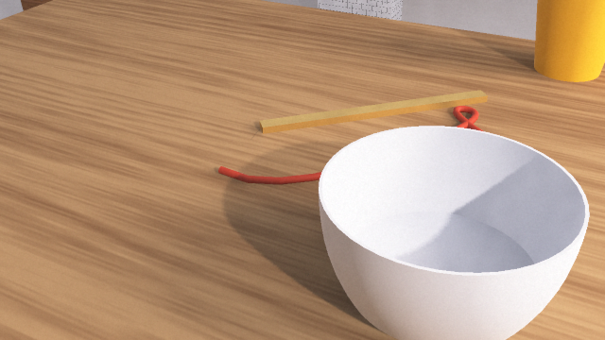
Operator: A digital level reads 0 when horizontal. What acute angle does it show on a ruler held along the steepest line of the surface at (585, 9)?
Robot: ~83 deg
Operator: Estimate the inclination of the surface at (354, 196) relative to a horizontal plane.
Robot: ~76 deg
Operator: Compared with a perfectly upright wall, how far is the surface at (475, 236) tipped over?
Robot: ~90 deg
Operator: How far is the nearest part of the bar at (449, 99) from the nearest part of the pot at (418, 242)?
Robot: ~13.5 centimetres
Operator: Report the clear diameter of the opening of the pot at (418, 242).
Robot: ~13.0 centimetres
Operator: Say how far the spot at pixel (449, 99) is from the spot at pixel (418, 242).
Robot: ~20.4 centimetres
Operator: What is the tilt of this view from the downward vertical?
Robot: ~58 deg
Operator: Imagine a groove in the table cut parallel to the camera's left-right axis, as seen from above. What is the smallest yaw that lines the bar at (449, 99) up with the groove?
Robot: ~15 deg
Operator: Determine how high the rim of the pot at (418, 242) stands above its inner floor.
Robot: ~5.5 centimetres
